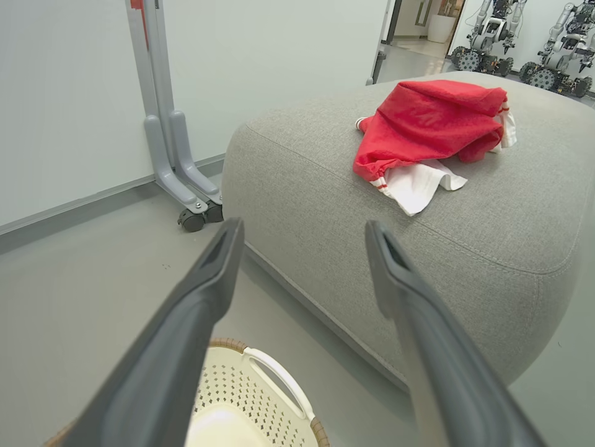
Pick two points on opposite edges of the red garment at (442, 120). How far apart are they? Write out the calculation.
True span ≈ 17.1 cm
Opposite edges: (363, 136), (507, 108)
Apparent span = √((507 − 363)² + (136 − 108)²) = 147 px
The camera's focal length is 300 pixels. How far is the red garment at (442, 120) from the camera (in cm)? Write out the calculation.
Depth = focal length × true span / apparent span = 300 × 17.1 / 147 = 34.9 cm
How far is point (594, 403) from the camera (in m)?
0.533
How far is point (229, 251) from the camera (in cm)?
9.1
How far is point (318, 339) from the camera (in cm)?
56.9
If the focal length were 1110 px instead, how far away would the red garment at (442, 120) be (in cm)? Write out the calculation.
Depth = focal length × true span / apparent span = 1110 × 17.1 / 147 = 129.1 cm
